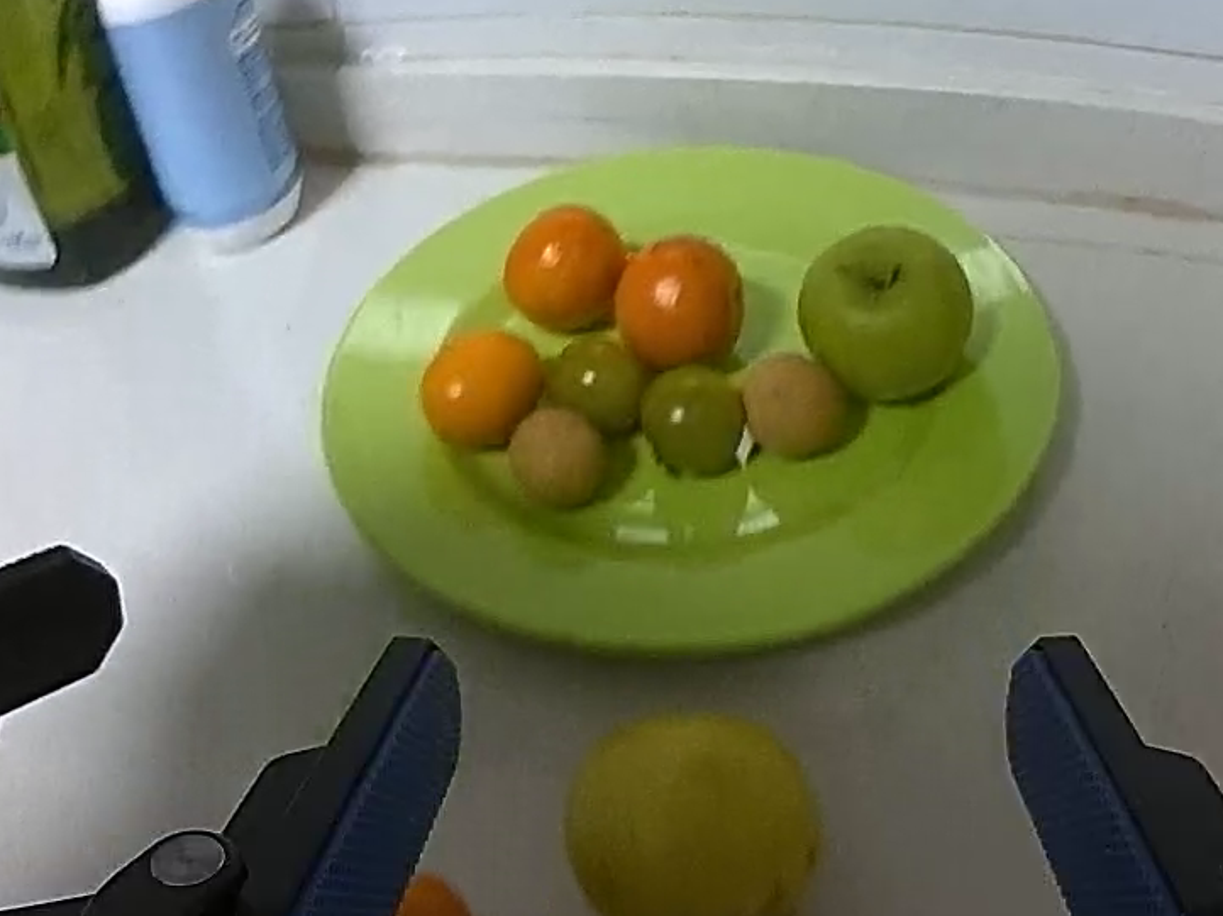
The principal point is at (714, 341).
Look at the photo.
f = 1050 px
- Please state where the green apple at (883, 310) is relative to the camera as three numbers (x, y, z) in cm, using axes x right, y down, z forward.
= (4.1, -1.6, 28.0)
